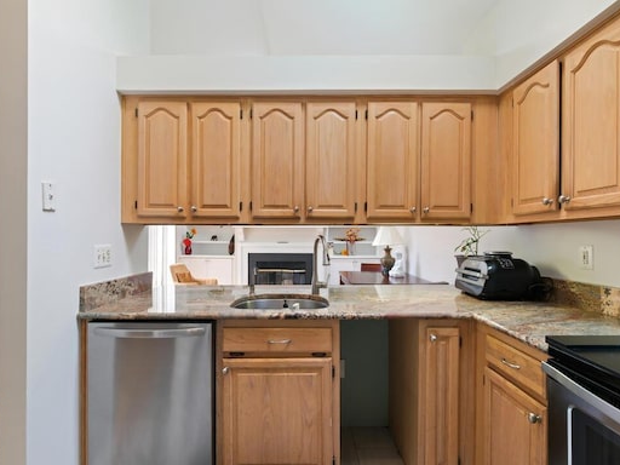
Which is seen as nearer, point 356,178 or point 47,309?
point 47,309

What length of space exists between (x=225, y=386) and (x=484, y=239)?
218 centimetres

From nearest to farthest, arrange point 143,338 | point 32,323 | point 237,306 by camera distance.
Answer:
1. point 32,323
2. point 143,338
3. point 237,306

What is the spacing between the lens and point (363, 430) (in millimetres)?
2467

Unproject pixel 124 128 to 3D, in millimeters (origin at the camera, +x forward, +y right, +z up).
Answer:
(2271, -1106, 614)

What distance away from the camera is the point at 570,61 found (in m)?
1.71

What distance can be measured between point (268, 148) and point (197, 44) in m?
1.92

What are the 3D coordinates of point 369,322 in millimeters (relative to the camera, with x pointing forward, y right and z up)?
(2545, 396, -600)

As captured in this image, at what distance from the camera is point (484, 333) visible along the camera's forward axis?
1.75 metres

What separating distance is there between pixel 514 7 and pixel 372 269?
4.17 metres

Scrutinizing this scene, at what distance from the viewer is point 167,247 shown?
592 cm

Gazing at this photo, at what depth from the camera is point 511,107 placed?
7.24 ft

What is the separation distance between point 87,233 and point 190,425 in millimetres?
1072

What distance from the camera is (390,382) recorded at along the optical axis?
246 centimetres

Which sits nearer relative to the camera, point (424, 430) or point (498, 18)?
point (424, 430)

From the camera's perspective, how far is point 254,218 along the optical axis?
7.66ft

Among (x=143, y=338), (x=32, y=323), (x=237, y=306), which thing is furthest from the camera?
(x=237, y=306)

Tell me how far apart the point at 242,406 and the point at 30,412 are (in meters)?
0.86

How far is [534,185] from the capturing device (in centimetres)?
195

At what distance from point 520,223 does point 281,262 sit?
16.2 ft

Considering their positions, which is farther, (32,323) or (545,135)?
(545,135)

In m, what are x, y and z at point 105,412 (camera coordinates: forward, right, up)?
(1.80, -0.98, -0.86)

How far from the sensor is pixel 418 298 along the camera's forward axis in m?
2.28
